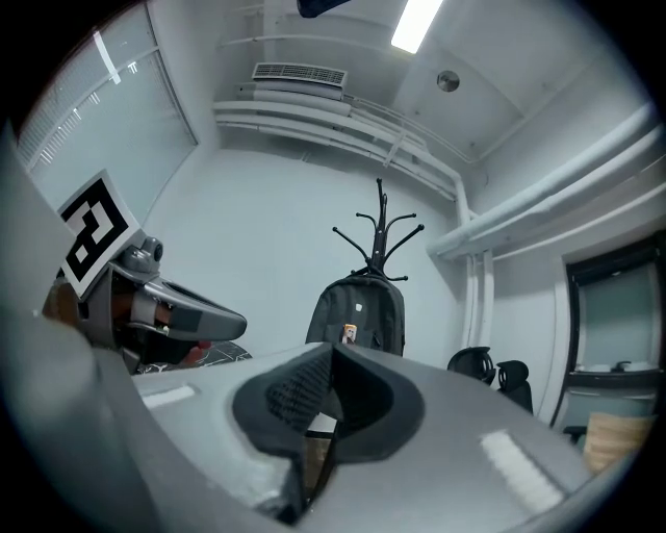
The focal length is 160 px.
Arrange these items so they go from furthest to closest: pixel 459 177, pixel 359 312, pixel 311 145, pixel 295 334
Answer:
pixel 311 145, pixel 459 177, pixel 295 334, pixel 359 312

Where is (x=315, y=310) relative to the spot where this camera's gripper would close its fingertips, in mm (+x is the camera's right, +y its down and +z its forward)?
(-55, 107, 421)

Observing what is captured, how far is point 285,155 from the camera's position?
152.2 cm

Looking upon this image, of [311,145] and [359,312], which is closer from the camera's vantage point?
[359,312]

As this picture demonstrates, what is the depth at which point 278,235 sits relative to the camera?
1299mm

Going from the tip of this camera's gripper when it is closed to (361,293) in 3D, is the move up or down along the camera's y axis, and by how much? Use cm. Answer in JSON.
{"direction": "down", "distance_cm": 4.2}

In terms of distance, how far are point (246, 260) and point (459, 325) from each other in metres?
2.267

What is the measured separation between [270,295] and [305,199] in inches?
36.67

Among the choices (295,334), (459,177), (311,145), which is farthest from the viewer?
(311,145)

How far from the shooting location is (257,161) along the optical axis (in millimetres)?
1447

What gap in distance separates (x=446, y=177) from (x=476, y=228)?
827mm

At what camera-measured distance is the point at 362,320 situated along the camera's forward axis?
0.471m

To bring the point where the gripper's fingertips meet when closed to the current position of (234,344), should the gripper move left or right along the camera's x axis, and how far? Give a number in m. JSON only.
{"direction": "left", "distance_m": 0.732}

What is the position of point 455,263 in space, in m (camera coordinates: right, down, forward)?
(1.452, -0.005, 1.607)

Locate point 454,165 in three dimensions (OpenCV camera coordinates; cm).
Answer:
(143.7, -118.8, 141.6)

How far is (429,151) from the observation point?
140.0 centimetres

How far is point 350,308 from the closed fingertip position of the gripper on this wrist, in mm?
403

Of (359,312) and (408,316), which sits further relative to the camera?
(408,316)

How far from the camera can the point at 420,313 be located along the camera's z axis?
1.371 meters

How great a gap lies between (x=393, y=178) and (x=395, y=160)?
34.2 centimetres

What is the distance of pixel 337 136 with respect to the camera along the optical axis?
128.8 cm

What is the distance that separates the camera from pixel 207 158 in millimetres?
1345

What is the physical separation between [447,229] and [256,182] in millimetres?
2270

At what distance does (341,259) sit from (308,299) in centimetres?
43.7

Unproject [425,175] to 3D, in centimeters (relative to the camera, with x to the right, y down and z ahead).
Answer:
(98.1, -95.8, 142.0)

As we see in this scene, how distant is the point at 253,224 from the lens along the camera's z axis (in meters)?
1.285

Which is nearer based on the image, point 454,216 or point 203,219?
point 203,219
